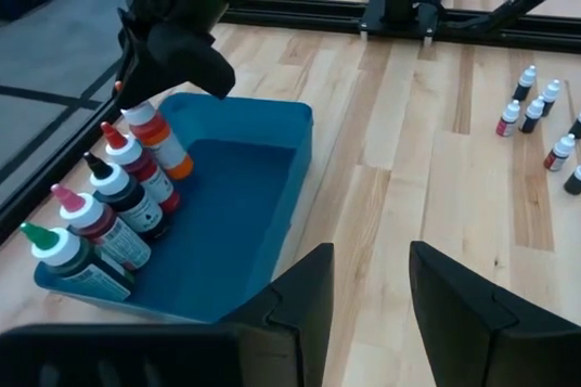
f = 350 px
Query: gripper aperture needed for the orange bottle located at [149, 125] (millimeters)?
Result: 29 mm
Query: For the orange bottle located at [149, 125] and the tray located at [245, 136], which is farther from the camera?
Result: the tray
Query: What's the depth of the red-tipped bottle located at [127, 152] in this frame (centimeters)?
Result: 32.8 cm
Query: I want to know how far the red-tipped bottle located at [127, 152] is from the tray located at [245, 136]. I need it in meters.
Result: 0.154 m
